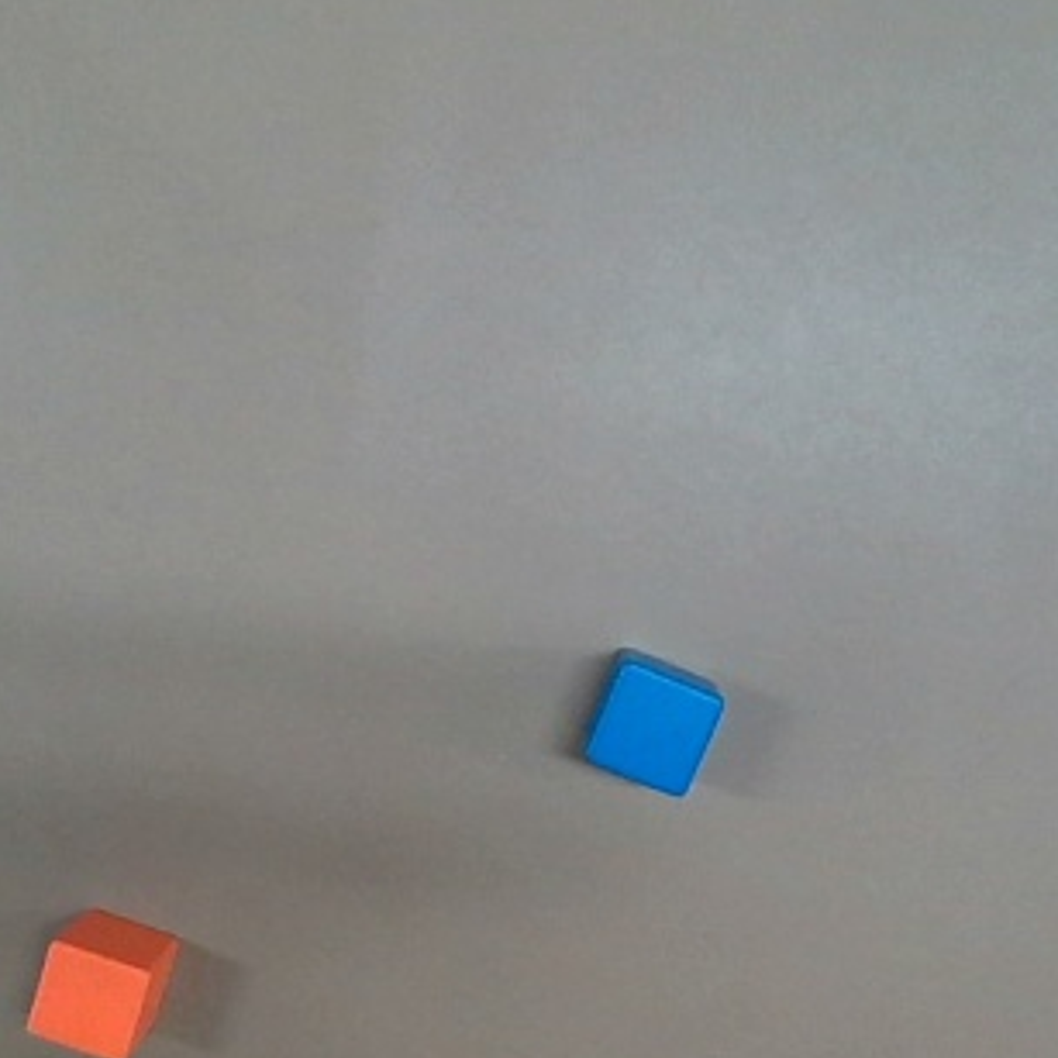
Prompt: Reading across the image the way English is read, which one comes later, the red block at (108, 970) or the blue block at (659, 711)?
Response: the blue block

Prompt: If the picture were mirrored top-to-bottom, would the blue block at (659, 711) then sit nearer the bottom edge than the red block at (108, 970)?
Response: yes

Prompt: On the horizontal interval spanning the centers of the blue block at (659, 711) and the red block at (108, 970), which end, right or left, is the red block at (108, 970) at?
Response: left

